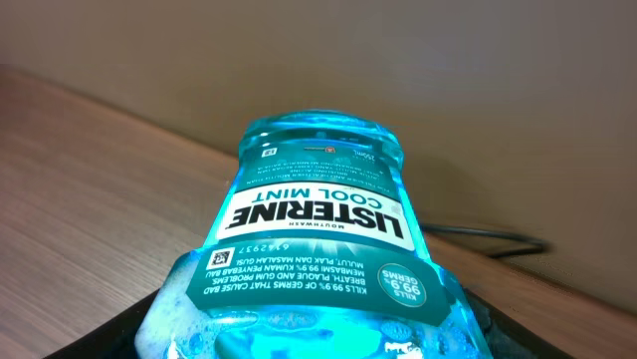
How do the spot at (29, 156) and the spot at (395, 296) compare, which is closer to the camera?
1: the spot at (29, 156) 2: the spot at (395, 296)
2
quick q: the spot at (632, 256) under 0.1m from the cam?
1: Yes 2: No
2
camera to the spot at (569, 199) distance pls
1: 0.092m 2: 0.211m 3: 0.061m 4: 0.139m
2
